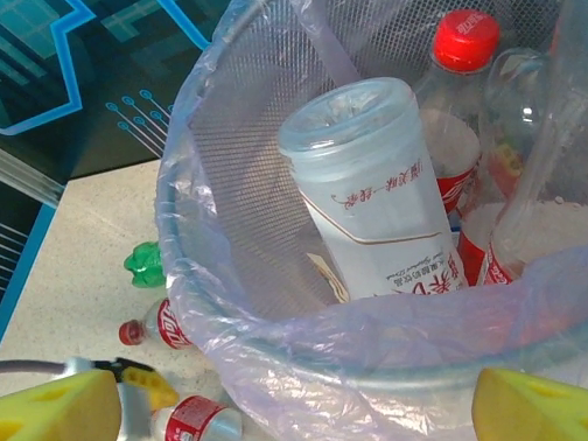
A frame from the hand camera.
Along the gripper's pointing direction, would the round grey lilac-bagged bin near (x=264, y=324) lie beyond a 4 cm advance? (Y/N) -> Y
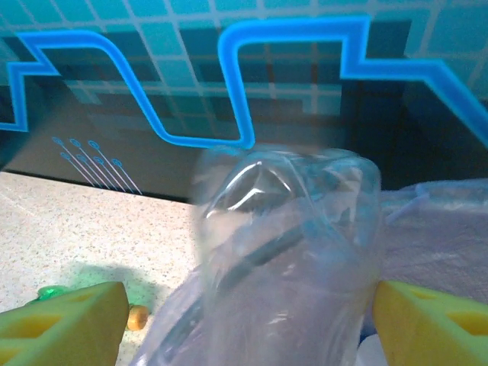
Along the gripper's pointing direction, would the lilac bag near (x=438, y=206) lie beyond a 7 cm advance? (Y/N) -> N
